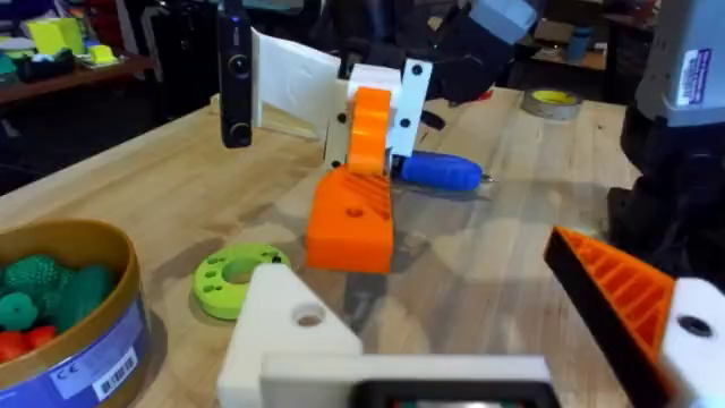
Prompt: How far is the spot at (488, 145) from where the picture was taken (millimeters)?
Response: Around 669 mm.

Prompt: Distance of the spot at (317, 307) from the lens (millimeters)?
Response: It's 139 mm away.

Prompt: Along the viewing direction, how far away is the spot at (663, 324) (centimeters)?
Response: It's about 14.8 cm away.

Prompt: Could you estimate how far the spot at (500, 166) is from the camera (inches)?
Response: Roughly 24.0 in.

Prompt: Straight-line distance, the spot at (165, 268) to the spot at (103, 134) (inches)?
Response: Somewhere around 105.2 in.

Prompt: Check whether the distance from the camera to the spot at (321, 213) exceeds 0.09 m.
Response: Yes.

